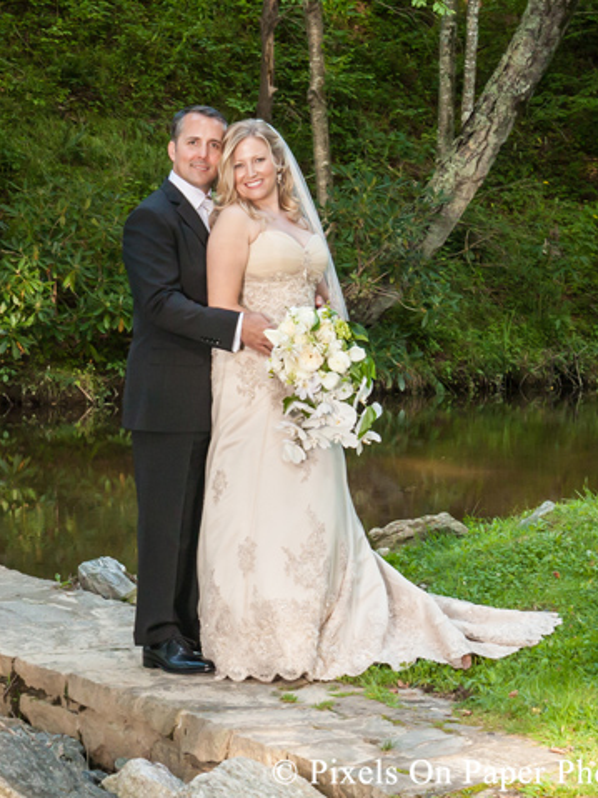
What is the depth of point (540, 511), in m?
7.20
